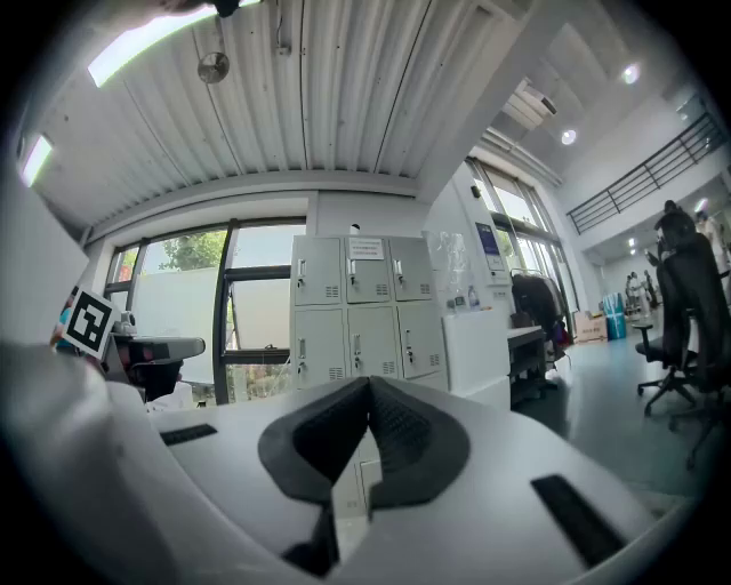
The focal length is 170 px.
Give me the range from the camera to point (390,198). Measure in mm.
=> Roughly 1831 mm.
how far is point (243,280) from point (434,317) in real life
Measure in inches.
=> The distance is about 73.5 in.
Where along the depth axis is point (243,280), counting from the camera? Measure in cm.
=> 162.3 cm from the camera.
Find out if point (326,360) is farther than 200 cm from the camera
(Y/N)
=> N
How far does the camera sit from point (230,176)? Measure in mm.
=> That's 1398 mm.
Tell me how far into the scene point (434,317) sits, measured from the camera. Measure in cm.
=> Depth: 104.4 cm.
